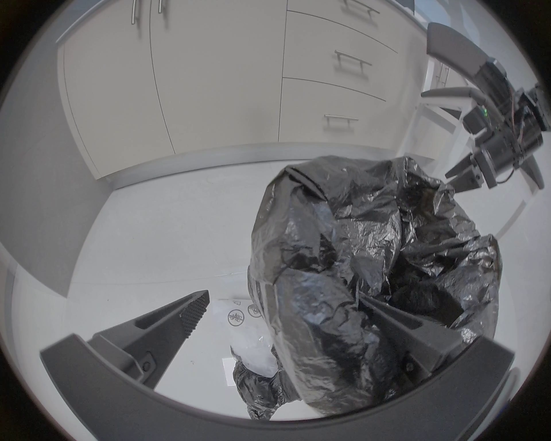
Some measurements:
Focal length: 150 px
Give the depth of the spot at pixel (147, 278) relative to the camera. I'd estimate 27.2 centimeters.
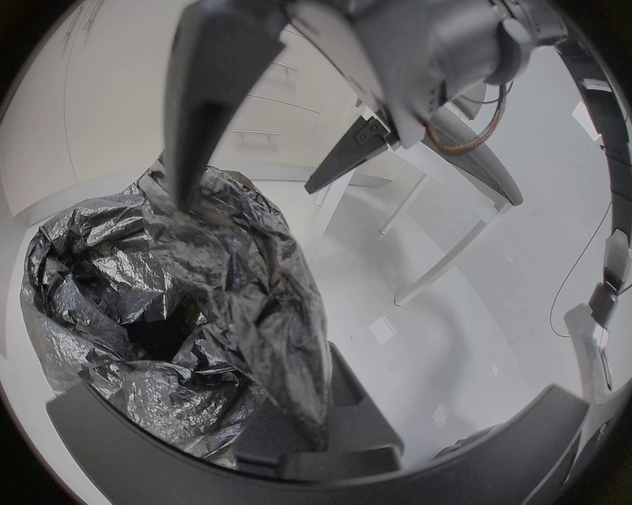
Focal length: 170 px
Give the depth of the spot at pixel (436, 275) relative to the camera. I'd estimate 38.5 centimeters.
